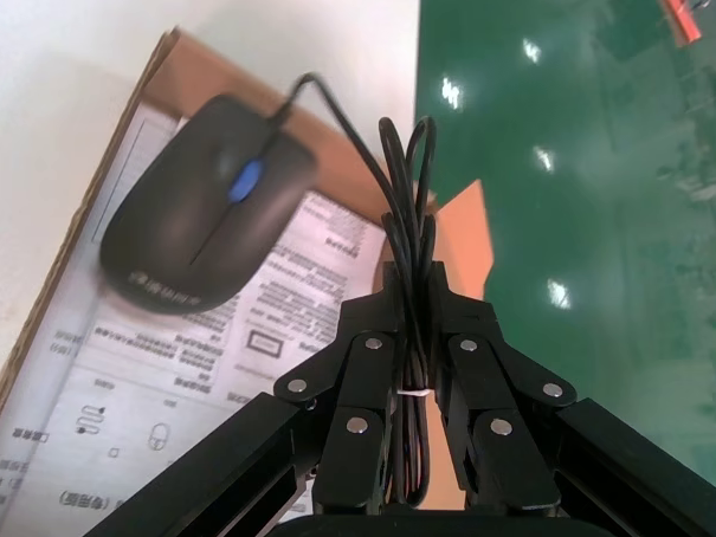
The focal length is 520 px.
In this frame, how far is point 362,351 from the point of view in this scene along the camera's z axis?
110 mm

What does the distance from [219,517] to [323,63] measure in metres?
0.32

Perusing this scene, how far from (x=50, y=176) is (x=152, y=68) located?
0.213 feet

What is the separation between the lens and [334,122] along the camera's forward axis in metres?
0.34

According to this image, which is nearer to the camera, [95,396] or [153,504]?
[153,504]

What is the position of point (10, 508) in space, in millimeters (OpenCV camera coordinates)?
(-125, 86, 190)

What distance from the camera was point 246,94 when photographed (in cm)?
25.5

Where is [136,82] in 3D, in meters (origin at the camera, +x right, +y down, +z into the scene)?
(-0.111, -0.094, 0.264)

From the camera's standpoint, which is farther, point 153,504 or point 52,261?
point 52,261

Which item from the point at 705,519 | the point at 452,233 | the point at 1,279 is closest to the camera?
the point at 705,519

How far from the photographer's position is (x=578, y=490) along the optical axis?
0.292 ft

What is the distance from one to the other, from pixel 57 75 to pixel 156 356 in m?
0.14

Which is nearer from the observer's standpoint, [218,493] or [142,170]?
[218,493]

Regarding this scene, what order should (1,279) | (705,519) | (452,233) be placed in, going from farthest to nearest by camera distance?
1. (452,233)
2. (1,279)
3. (705,519)

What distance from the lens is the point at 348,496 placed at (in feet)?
0.24

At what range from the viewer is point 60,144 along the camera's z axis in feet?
0.77

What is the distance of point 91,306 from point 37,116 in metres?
0.09

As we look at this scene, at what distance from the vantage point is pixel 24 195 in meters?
0.22

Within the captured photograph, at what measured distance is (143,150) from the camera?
0.842 ft

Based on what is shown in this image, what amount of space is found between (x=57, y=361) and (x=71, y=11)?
16.9 centimetres

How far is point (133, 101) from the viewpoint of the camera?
9.38 inches

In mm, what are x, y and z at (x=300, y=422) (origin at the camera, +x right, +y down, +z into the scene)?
(-10, 28, 95)

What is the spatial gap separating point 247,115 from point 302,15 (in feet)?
0.45
